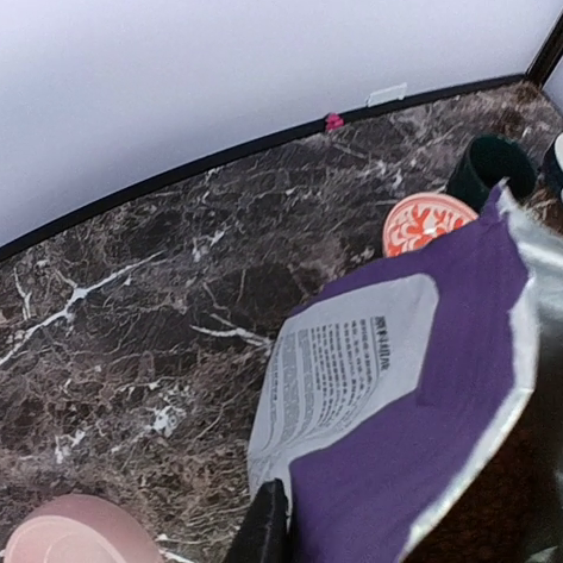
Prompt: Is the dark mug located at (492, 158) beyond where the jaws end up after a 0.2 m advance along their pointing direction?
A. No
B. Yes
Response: B. Yes

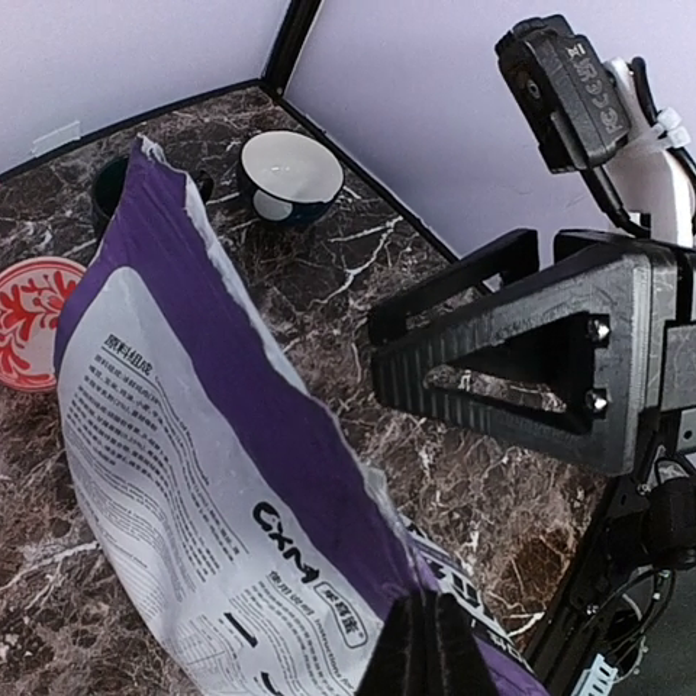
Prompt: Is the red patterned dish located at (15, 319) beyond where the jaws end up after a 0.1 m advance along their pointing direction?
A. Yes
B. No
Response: A. Yes

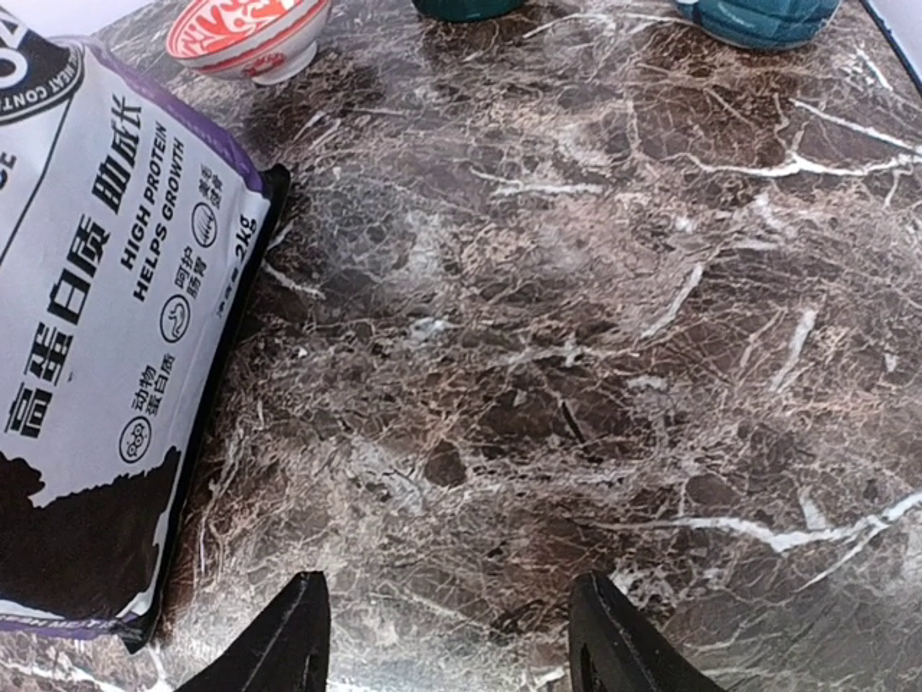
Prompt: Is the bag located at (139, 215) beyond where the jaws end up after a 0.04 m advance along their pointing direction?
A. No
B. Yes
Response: B. Yes

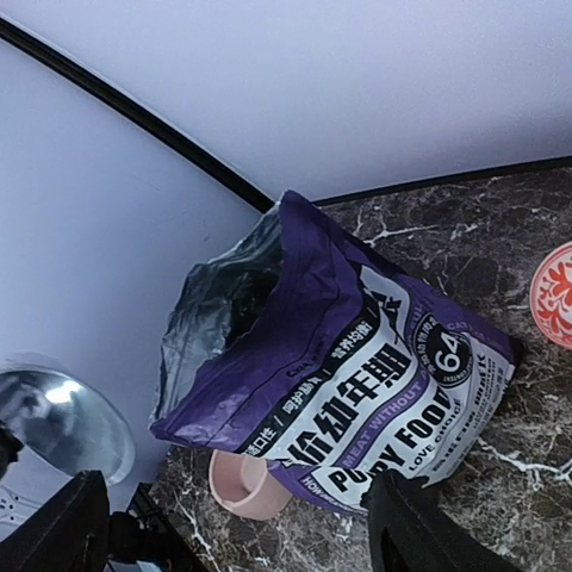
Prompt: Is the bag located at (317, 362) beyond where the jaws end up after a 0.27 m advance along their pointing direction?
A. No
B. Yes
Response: A. No

